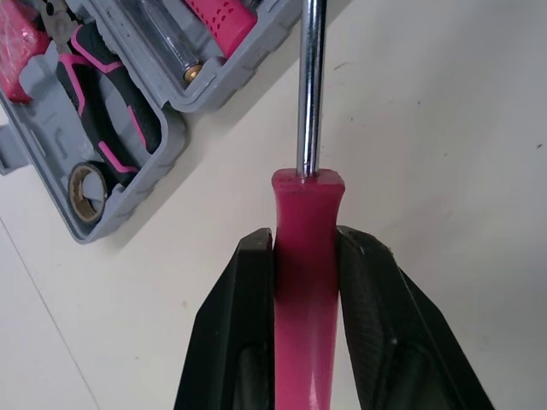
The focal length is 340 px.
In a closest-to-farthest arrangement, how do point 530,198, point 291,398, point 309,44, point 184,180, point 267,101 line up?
point 309,44 → point 291,398 → point 530,198 → point 267,101 → point 184,180

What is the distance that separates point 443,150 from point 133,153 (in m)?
0.17

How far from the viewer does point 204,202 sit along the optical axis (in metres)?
0.20

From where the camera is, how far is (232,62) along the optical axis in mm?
152

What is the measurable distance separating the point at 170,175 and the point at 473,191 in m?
0.16

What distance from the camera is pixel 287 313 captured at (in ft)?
0.31

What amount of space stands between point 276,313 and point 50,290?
0.943 ft

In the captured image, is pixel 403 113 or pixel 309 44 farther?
pixel 403 113

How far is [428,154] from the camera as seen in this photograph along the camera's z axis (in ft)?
0.46

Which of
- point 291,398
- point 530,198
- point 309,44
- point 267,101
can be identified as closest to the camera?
point 309,44

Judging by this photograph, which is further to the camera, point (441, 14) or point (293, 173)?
point (441, 14)

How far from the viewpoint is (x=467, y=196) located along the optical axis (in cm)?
13.4

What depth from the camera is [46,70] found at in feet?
0.76

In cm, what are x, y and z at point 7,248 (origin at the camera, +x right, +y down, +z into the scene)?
(-26.2, 4.1, 32.6)

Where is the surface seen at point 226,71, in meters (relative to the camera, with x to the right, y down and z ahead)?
(-0.022, -0.062, 0.154)

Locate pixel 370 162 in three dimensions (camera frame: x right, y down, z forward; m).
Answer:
(0.043, -0.020, 0.150)

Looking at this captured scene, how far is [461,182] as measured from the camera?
135 millimetres

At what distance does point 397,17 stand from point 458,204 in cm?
8.1

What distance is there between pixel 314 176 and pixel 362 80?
78 millimetres

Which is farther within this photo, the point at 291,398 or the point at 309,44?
the point at 291,398

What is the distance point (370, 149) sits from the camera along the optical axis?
15.0cm

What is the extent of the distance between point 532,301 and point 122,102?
9.16 inches

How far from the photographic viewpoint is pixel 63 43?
8.52 inches
